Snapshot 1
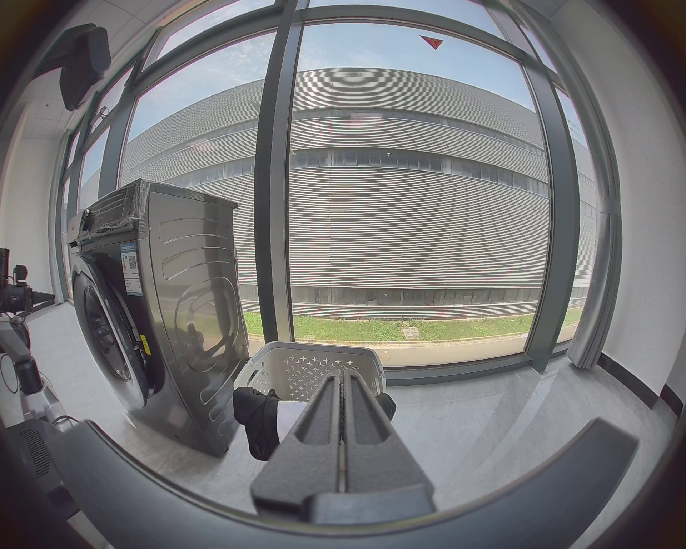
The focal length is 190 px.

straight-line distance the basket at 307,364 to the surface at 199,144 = 118.7 centimetres.
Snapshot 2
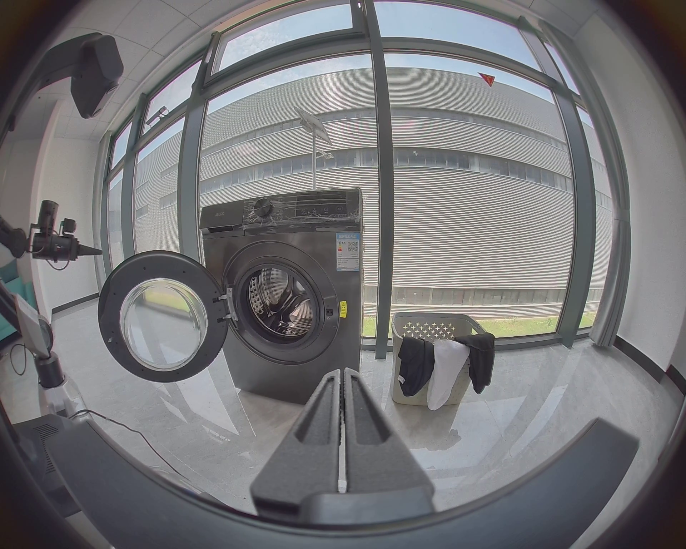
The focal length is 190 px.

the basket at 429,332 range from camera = 82.5 centimetres.
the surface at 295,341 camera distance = 62.6 centimetres.
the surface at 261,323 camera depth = 70.0 centimetres.
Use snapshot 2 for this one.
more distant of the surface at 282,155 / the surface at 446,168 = The surface at 282,155.
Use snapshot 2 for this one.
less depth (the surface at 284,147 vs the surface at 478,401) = The surface at 478,401.
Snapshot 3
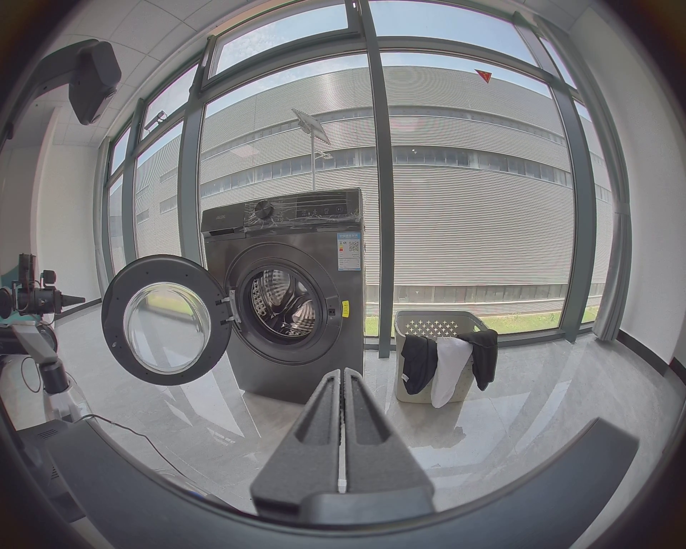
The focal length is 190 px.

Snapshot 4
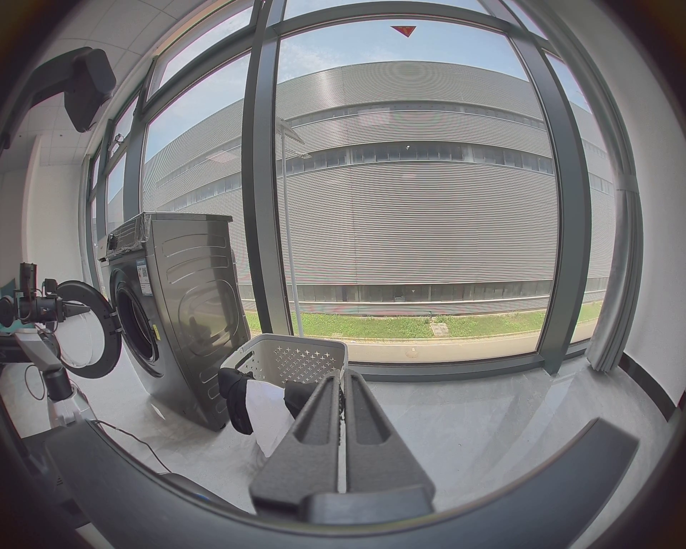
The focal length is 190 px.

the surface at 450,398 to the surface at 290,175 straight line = 130.0 centimetres.
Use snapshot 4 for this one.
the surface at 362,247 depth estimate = 84.5 centimetres.
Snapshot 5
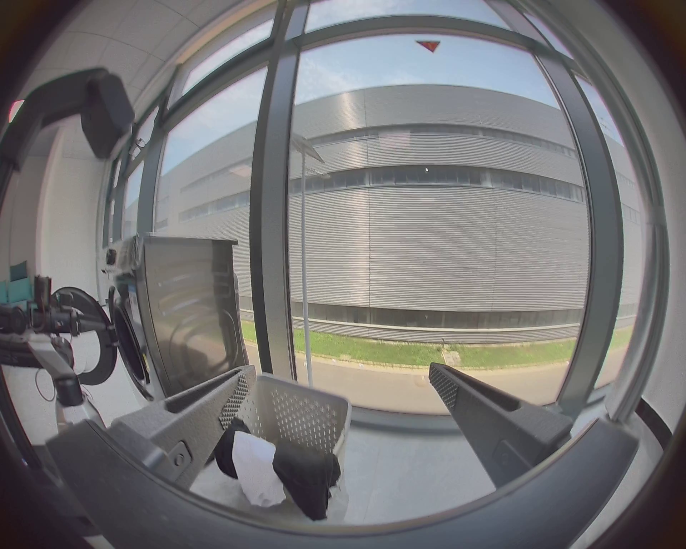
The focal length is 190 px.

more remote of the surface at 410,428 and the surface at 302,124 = The surface at 302,124.
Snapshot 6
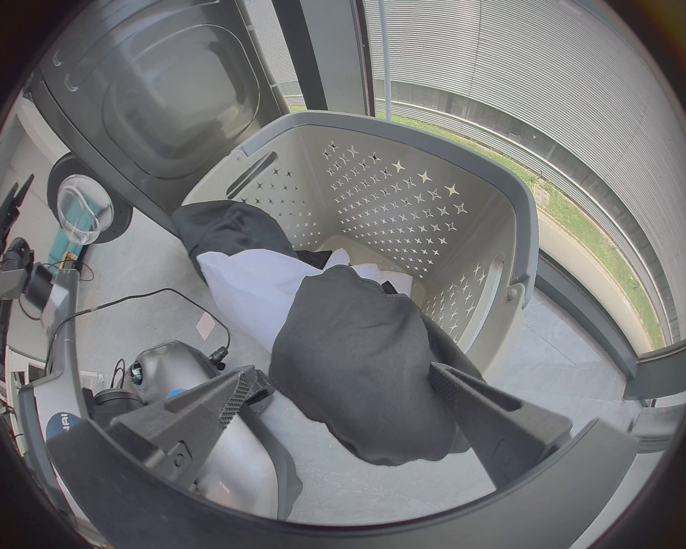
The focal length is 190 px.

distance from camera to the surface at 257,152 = 24.8 centimetres.
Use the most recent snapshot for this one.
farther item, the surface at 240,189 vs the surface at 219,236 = The surface at 240,189.
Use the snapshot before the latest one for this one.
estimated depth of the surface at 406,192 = 79.1 centimetres.
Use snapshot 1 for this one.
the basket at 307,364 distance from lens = 59.8 centimetres.
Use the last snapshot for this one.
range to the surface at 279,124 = 24.0 centimetres.
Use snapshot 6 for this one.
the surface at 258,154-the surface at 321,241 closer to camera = The surface at 258,154.
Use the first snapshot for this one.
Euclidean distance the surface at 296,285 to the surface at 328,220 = 30.9 centimetres.
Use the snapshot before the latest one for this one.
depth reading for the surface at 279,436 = 57.5 centimetres.
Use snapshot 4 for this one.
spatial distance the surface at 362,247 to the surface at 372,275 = 13.6 centimetres.
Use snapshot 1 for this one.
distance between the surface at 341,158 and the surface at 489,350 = 123.4 centimetres.
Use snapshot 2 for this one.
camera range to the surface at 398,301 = 105.8 centimetres.
